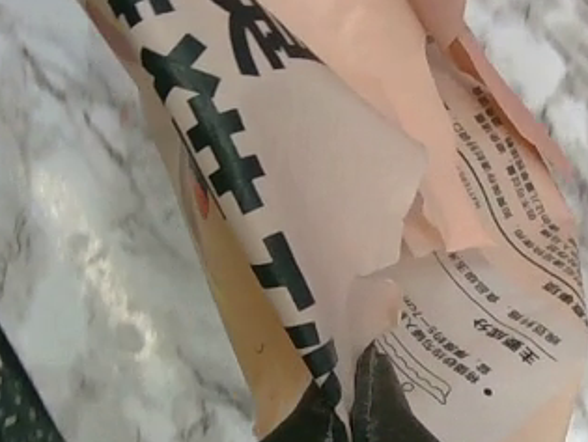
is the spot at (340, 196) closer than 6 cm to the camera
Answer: No
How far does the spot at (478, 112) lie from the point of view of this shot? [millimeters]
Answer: Measured from the camera, the spot at (478, 112) is 204 mm away.
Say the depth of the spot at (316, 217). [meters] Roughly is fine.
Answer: The spot at (316, 217) has a depth from the camera of 0.11 m.
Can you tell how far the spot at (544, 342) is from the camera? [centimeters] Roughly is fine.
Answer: The camera is separated from the spot at (544, 342) by 17 cm.
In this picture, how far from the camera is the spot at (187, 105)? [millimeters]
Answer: In this image, the depth of the spot at (187, 105) is roughly 107 mm.
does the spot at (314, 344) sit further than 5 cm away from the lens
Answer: Yes
